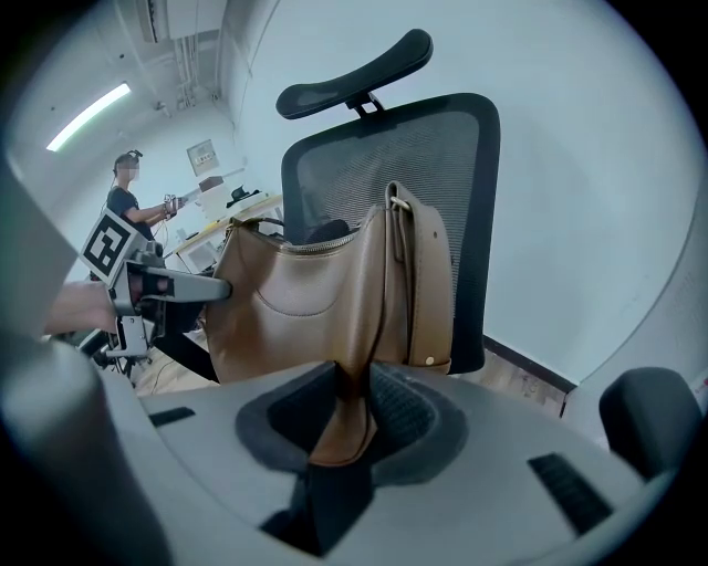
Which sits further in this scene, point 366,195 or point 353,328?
point 366,195

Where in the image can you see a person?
(128, 203)

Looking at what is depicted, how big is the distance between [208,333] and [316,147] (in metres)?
0.49

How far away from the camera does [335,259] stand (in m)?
0.15

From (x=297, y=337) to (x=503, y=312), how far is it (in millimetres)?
688

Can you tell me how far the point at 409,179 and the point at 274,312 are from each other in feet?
0.97

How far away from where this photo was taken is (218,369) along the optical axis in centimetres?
16.1

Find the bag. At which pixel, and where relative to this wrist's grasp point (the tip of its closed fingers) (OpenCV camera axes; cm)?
(298, 297), offset (-4.8, -3.7, 5.1)

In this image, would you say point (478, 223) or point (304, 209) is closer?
point (478, 223)

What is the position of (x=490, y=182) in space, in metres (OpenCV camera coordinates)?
(0.208, -0.152, 0.191)

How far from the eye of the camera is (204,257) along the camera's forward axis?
6.831ft

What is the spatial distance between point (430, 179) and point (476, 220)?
0.339 feet

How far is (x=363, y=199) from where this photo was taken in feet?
0.99

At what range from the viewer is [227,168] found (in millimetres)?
2142

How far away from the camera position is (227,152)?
2.01 metres

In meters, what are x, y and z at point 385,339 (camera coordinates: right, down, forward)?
(0.021, 0.039, 0.107)

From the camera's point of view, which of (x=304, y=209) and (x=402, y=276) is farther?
(x=304, y=209)

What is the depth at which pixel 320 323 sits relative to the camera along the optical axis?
0.478 feet

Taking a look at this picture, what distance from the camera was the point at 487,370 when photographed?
55.4 cm
